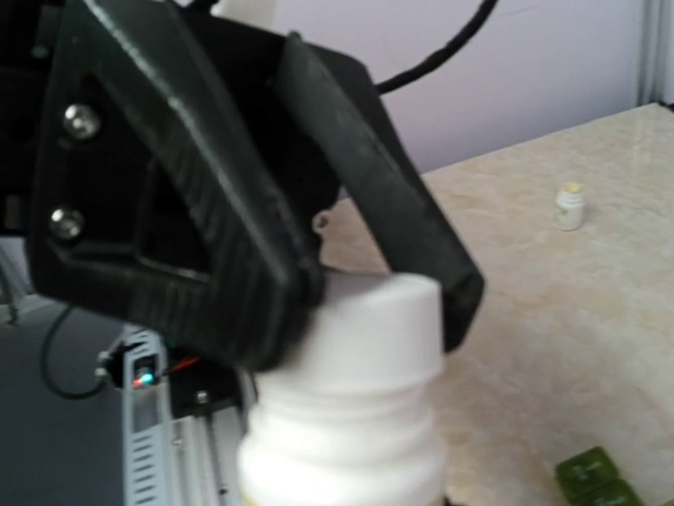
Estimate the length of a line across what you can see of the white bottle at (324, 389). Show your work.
True size ≈ 2.3 cm
Opposite edges: (259, 389), (424, 389)
Apparent size = 424 − 259 = 165 px
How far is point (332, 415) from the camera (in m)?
0.068
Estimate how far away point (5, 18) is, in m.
0.097
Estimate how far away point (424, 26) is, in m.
0.663
